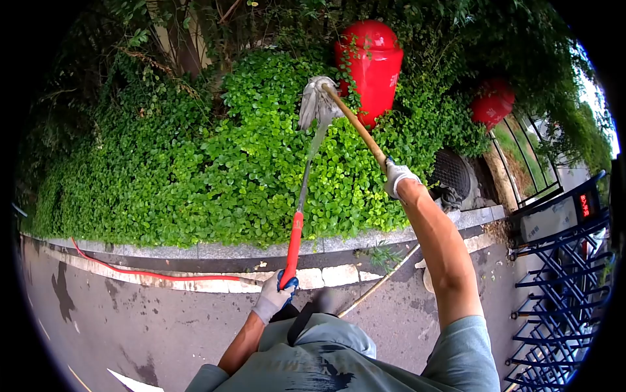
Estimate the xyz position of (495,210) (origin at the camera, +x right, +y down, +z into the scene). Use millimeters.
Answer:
(1801, 124, 1362)

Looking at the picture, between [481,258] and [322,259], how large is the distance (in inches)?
56.97

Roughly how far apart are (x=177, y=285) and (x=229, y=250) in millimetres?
607

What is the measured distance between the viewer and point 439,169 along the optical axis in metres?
1.509

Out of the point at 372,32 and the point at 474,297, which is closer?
the point at 474,297

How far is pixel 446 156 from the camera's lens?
1.591 meters

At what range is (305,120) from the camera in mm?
1166

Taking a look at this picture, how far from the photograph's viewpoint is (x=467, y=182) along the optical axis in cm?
145.5

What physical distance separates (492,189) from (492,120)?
2.474ft

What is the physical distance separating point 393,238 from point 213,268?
4.293 feet

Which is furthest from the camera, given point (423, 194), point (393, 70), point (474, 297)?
point (393, 70)

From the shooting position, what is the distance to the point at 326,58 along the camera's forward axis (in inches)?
50.53

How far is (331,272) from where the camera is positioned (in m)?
1.295

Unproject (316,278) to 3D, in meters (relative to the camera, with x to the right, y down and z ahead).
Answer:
(0.024, 0.547, 1.263)

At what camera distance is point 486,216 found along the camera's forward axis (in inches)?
53.14

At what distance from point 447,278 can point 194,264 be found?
60.55 inches

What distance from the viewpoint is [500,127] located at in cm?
190.3

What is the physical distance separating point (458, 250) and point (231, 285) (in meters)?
1.368

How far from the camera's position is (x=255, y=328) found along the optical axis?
1.245 ft

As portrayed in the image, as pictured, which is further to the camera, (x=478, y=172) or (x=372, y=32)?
(x=478, y=172)

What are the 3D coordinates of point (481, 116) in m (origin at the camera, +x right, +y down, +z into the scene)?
(1.581, -0.775, 1.292)

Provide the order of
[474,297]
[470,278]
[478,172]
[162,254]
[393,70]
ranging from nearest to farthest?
1. [474,297]
2. [470,278]
3. [393,70]
4. [162,254]
5. [478,172]

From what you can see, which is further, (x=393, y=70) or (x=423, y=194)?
(x=393, y=70)
